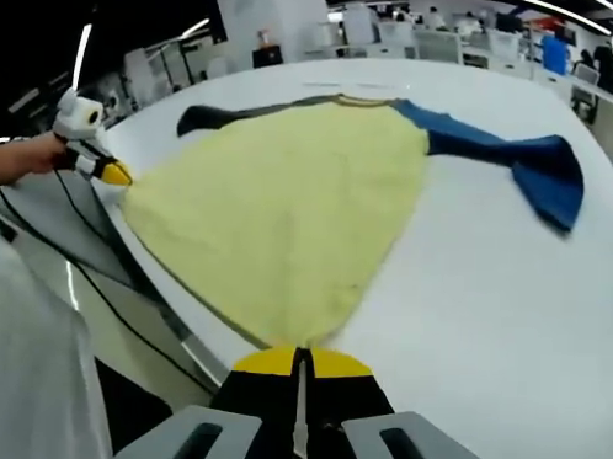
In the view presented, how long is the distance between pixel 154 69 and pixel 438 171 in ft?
20.034

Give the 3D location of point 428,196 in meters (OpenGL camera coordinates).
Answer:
(0.095, 0.025, -0.186)

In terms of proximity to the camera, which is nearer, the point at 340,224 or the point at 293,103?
the point at 340,224

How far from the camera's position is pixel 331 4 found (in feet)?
13.235

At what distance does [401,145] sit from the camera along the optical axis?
245 mm

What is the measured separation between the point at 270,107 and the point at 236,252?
0.409m

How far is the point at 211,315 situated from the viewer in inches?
6.16

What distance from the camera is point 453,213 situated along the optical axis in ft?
0.539

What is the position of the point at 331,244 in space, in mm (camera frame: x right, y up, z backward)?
(16, -9, -165)

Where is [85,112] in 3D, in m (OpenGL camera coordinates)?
(-0.335, 0.178, -0.261)

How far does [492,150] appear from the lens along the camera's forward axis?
22.4cm

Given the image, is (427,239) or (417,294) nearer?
(417,294)

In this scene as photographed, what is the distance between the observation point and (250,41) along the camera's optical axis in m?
2.757

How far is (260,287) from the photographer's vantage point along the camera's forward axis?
154mm

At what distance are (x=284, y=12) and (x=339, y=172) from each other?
10.945 ft

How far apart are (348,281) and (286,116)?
305 millimetres

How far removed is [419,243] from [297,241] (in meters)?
0.079

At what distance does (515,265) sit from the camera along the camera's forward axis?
0.122 meters

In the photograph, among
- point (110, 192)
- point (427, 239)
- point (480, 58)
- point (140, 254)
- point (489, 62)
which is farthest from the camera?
point (480, 58)

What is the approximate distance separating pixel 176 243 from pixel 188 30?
6071 mm

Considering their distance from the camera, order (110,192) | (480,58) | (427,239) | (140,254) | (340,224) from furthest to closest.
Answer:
(480,58)
(110,192)
(140,254)
(340,224)
(427,239)

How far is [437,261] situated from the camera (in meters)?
0.141

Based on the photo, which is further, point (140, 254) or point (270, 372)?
point (140, 254)
